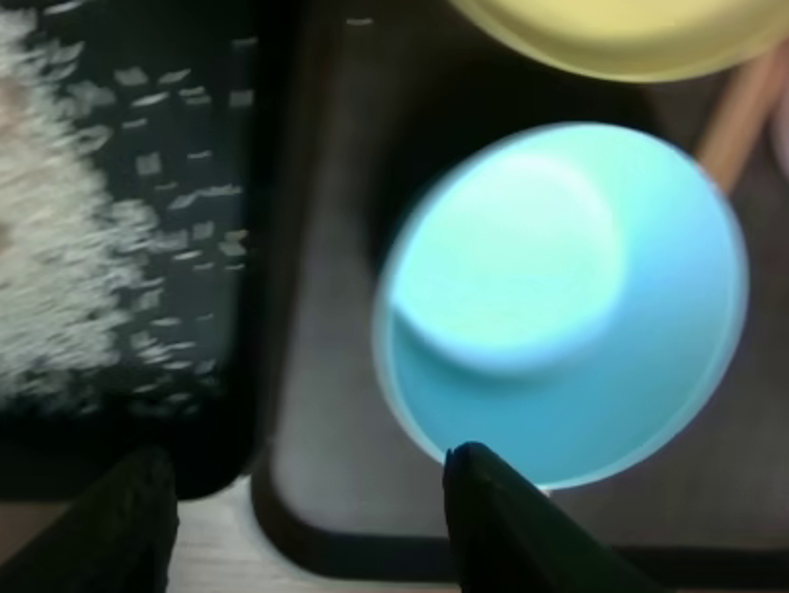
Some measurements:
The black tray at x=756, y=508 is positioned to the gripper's right.
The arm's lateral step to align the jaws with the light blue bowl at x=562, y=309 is 10 centimeters right.
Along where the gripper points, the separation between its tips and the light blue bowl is 14 centimeters.
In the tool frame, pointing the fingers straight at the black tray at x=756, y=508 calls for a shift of 21 centimeters right and 16 centimeters down.
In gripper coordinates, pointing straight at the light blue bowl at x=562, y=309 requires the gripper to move down.
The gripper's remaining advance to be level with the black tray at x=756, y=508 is 13 centimeters.
